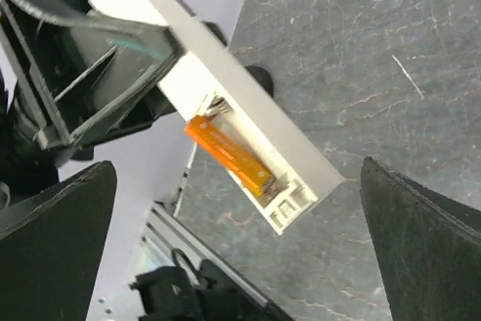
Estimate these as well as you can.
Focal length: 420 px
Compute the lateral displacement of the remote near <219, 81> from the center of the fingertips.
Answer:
0.3 inches left
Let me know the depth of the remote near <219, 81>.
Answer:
Around 6.9 inches
